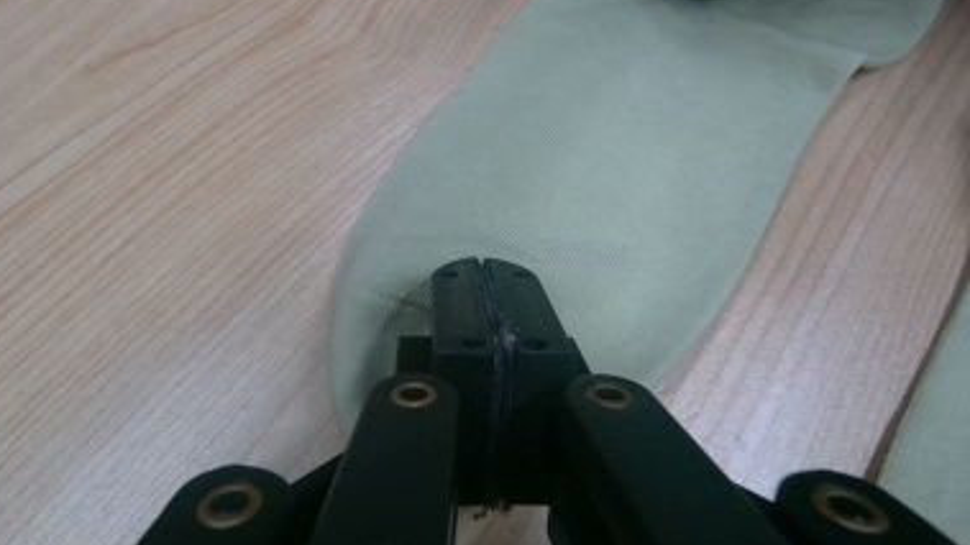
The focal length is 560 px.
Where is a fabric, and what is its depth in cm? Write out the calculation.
Position in the image: (628, 147)
Endpoints: (470, 75), (738, 272)
Size in pixels = sqrt((738 - 470)^2 + (272 - 75)^2) = 333 px
Physical size ≈ 7.7 cm
Depth = focal length * physical size / size in pixels = 560 * 7.7 / 333 = 12.9 cm
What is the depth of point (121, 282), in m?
0.117
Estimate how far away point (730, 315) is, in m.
0.114
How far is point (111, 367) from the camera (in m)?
0.110
